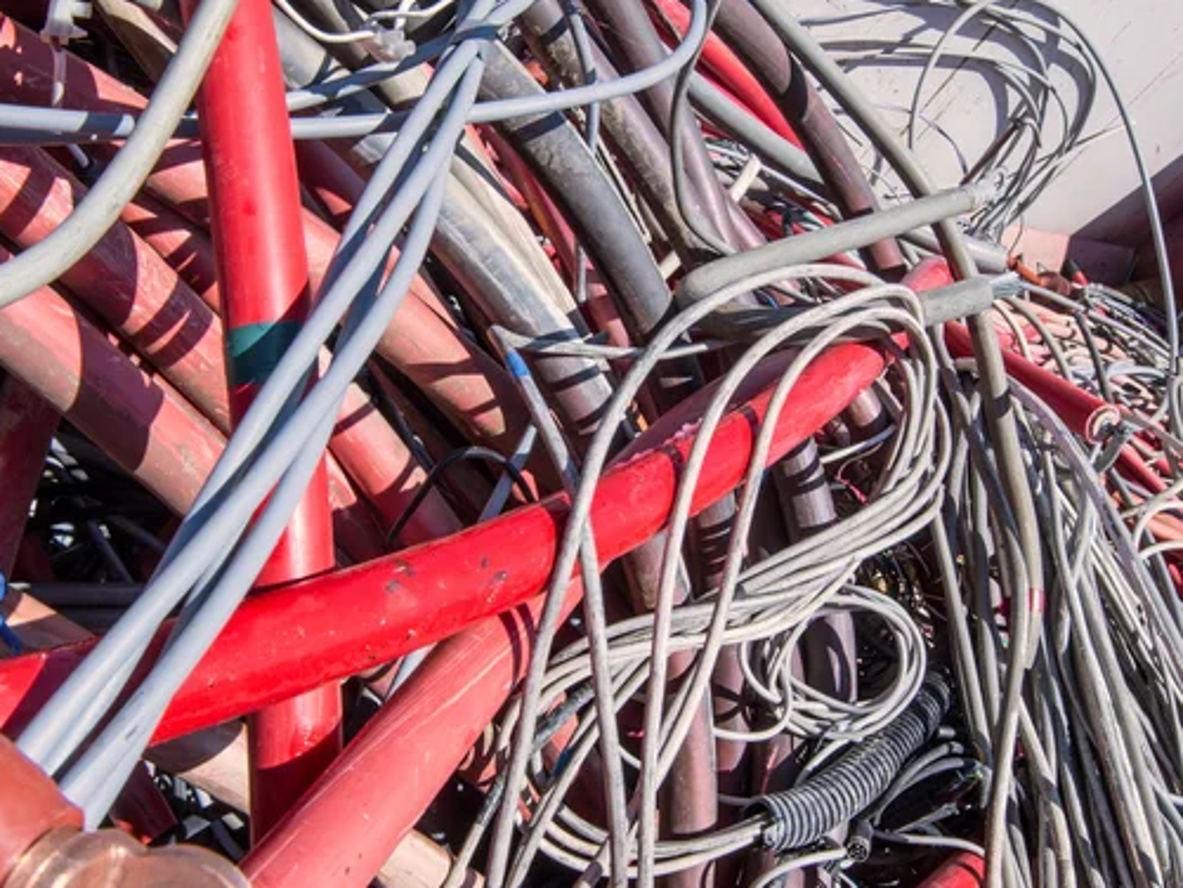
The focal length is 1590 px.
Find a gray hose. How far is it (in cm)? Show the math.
Pixel: (829, 242)
Edge pixels: (676, 291), (988, 192)
Size in the image = √((988 - 676)² + (291 - 192)²) = 327 px
Actual size ≈ 34.6 cm
Distance from the camera = focal length × actual size / size in the image = 1590 × 34.6 / 327 = 168.2 cm
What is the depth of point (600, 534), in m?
1.462
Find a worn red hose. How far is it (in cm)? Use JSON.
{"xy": [435, 575], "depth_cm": 135.3}
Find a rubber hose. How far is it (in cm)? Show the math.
Pixel: (855, 773)
Edge pixels: (768, 846), (950, 695)
Size in the image = √((950 - 768)² + (846 - 695)²) = 236 px
Actual size ≈ 25.9 cm
Distance from the camera = focal length × actual size / size in the image = 1590 × 25.9 / 236 = 174.5 cm
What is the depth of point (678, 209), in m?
1.800
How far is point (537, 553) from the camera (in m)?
1.422
